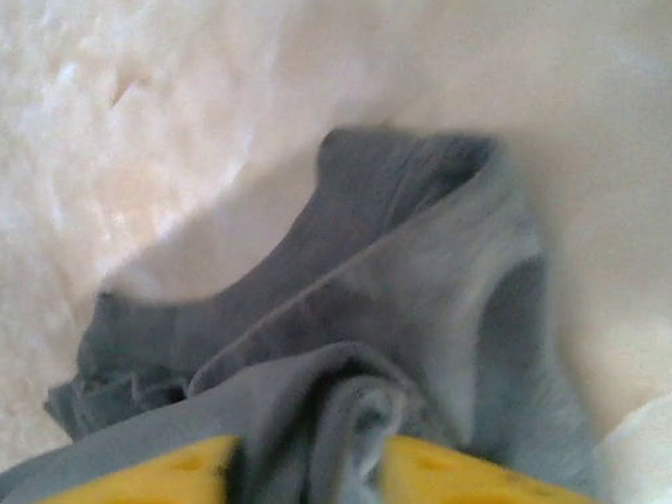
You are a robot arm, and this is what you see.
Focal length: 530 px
Straight-line distance, point (389, 24) to point (230, 306)? Answer in mm.

100 mm

If I'm looking through this camera, how far away is point (436, 131)? Answer in mm.

116 mm

If I'm looking through this camera, how far away is point (230, 306)? Answer in mm.

173 mm

Point (389, 24) is further than point (653, 114) by how much? Answer in mm.

25 mm

is point (26, 28) closer than 400 mm to the camera
(Y/N)

Y

